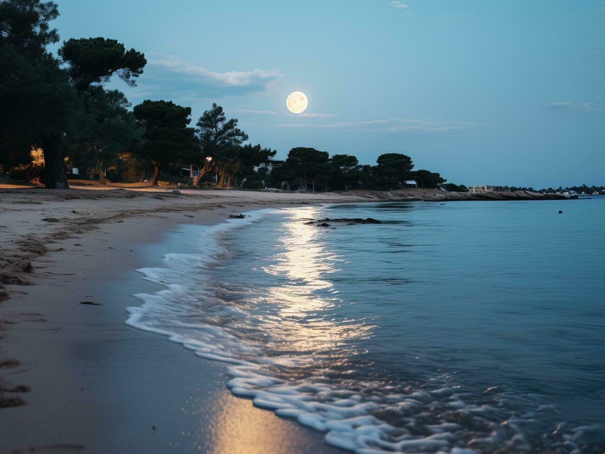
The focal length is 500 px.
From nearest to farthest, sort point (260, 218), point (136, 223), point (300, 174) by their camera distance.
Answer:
point (136, 223), point (260, 218), point (300, 174)

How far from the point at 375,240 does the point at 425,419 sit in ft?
38.0

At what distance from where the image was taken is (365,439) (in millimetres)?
2435

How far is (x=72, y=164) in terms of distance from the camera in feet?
161

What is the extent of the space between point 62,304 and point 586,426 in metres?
3.79

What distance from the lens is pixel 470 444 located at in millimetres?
2493

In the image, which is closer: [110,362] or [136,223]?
[110,362]

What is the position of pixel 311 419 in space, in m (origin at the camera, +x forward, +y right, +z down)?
(2.58, 0.04, 0.99)

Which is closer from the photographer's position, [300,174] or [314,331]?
[314,331]

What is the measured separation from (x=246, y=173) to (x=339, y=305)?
5954 cm

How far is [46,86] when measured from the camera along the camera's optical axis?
19.4 metres

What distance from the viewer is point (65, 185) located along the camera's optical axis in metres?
26.8

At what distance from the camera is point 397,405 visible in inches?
115

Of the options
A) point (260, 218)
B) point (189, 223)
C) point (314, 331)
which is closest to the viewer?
point (314, 331)

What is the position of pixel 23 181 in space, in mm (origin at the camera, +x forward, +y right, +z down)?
(34332, -19601, -3201)

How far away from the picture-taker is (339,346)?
408 cm

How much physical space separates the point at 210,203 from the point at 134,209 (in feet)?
34.9

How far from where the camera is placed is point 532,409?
296cm

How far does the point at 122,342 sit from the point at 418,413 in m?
2.02

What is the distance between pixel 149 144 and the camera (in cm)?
4673

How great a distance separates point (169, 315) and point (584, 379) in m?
3.37

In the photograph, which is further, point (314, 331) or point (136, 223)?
point (136, 223)

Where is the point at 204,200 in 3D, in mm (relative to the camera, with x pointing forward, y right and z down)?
(30431, -6034, -1604)
